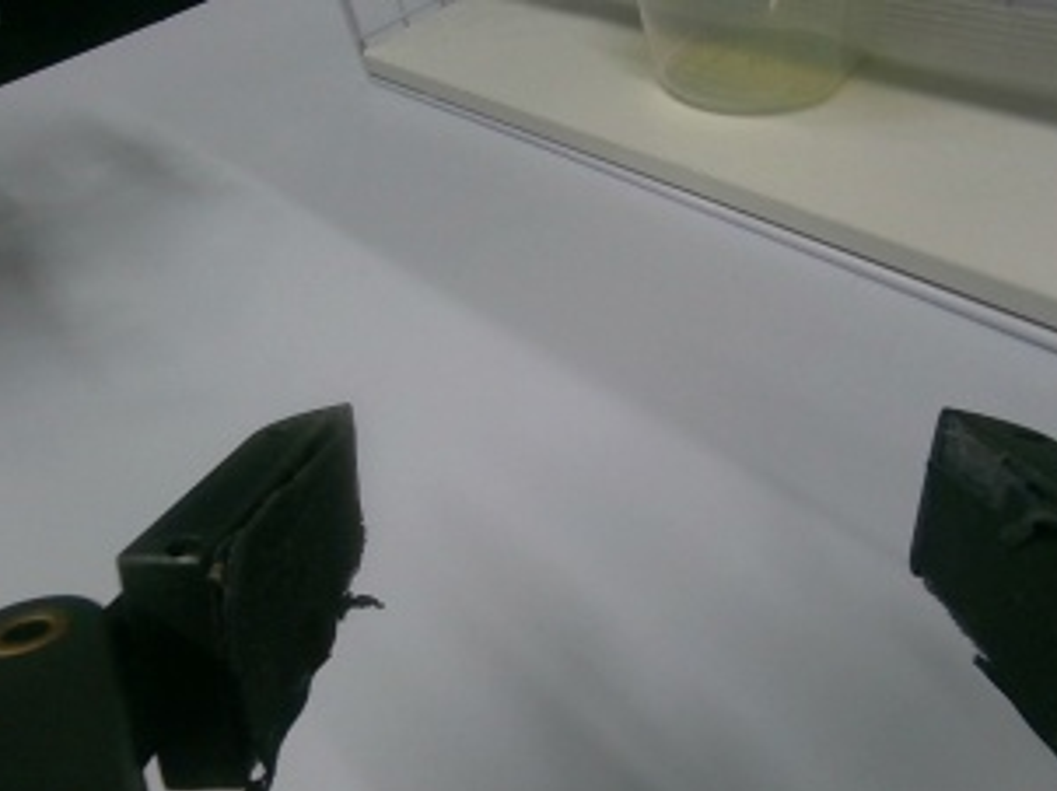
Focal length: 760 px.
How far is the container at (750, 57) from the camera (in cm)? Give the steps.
Actual size ≈ 7.1 cm
Edges: (652, 56), (855, 56)
Size in pixels = 855 - 652 = 203 px
Depth = focal length * actual size / size in pixels = 760 * 7.1 / 203 = 26.6 cm
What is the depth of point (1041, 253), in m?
0.20
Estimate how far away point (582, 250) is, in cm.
25.9
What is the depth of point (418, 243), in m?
0.28
